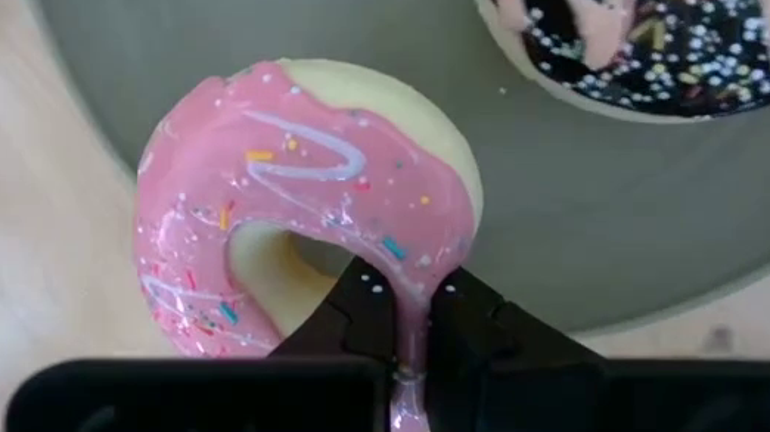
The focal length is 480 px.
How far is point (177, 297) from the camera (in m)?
0.11
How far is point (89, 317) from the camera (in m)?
0.19
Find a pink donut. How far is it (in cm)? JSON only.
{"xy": [279, 155], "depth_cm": 8.8}
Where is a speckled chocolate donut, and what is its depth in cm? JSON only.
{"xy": [663, 33], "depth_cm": 8.0}
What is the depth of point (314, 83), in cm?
8.8
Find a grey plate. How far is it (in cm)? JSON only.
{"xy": [639, 213], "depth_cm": 11.7}
